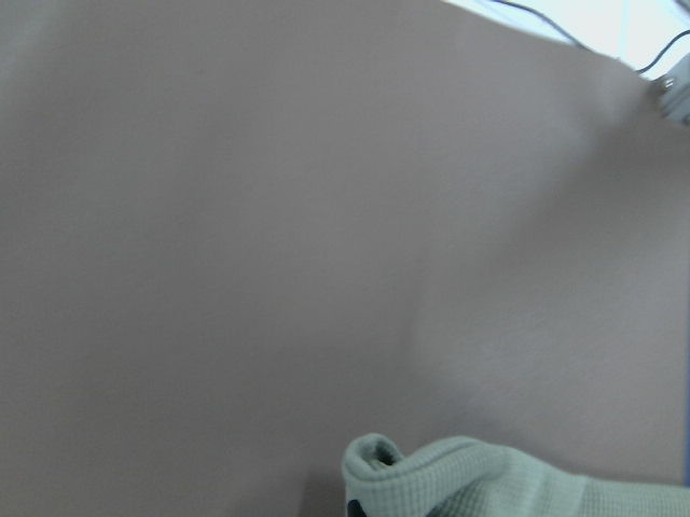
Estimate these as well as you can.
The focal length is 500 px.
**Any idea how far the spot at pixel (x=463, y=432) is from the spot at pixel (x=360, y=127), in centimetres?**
about 15.1 cm

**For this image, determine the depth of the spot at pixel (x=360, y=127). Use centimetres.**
about 25.3 cm

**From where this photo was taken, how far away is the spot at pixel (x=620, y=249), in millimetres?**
about 255 mm

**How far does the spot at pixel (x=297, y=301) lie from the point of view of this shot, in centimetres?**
about 21.3 cm

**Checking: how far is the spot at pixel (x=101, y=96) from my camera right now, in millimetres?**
about 237 mm

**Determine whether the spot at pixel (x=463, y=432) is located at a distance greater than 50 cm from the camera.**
nope

